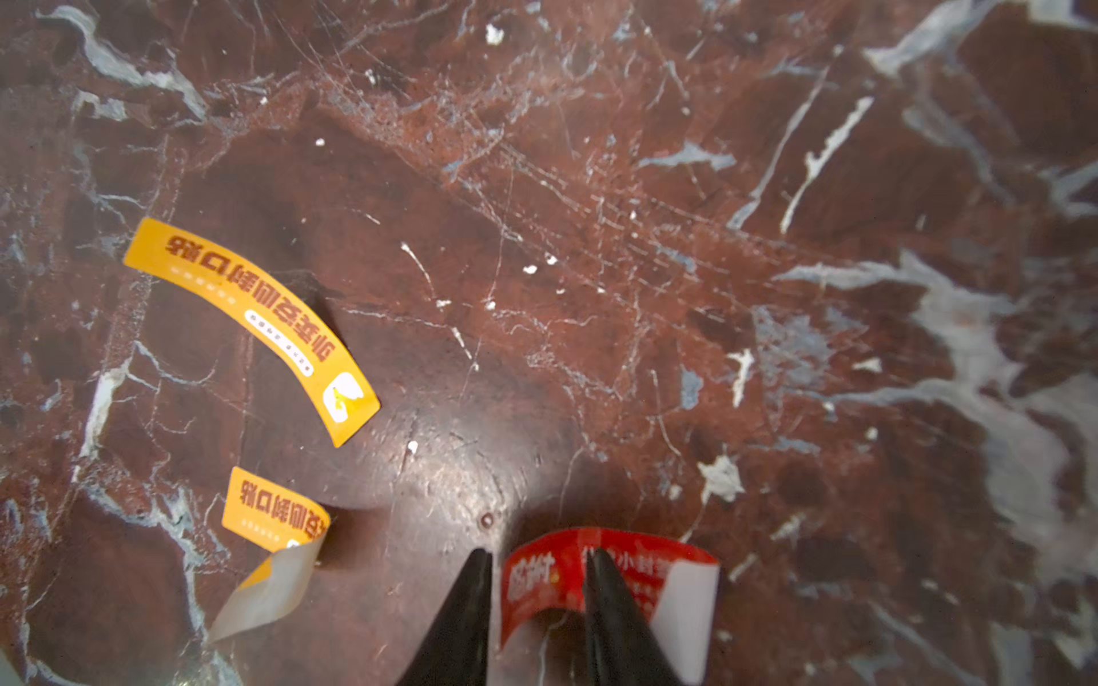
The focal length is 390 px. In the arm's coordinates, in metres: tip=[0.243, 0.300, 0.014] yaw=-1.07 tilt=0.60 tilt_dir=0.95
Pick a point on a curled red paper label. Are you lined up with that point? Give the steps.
Curled red paper label: at (659, 561)
Where the gripper would land if lowered vertically: (543, 559)
Gap right in the image ≈ 0.028 m
Gap up in the image ≈ 0.004 m
Image right, in the arm's axes = (cos(yaw), sin(yaw)) = (cos(-1.07), sin(-1.07)) = (0.480, -0.877)
Image up, in the arm's axes = (-sin(yaw), cos(yaw)) = (0.877, 0.480)
Move = gap right * image right + gap up * image up = 0.028 * (0.480, -0.877) + 0.004 * (0.877, 0.480) = (0.017, -0.023) m
Goal = tip + move = (0.243, 0.300) + (0.017, -0.023) = (0.260, 0.277) m
Distance to move = sqrt(0.017^2 + (-0.023)^2) = 0.029 m
Lined up (within 0.02 m)? 0.029 >= 0.02, so no
